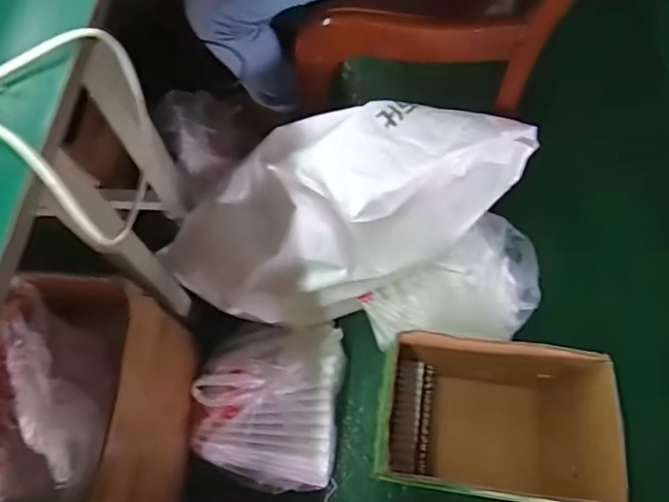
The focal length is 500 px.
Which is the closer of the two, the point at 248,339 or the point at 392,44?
the point at 392,44

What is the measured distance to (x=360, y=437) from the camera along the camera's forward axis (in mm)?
975

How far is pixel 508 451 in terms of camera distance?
980 millimetres

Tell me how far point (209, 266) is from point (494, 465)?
666 millimetres

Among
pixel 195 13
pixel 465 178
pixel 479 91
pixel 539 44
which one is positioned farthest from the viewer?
pixel 479 91

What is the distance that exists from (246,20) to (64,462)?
718mm

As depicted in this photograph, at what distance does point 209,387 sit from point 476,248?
0.590 m

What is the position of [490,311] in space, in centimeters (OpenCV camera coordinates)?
(31.1, 12.2, 101.5)

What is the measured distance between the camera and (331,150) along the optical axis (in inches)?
33.87

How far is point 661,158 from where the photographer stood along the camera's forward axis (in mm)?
976

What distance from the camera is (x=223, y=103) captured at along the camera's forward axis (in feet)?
4.028

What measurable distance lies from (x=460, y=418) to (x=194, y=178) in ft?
2.476

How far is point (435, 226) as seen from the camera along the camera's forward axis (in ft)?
3.178

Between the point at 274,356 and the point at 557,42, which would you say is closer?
the point at 274,356

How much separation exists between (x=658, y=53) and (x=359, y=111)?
662 mm

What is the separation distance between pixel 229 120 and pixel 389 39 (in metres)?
0.505

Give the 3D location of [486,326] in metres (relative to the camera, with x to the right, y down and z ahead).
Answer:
(0.303, 0.150, 1.014)

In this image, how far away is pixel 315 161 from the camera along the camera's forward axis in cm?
86.0

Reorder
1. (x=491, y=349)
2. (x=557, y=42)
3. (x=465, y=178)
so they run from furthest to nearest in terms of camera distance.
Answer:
(x=557, y=42) > (x=465, y=178) > (x=491, y=349)

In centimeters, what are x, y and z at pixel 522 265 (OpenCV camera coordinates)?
(37.6, 3.0, 101.8)

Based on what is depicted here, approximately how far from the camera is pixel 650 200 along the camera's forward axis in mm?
974

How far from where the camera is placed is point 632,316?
0.997 m

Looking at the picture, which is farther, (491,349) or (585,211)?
(585,211)
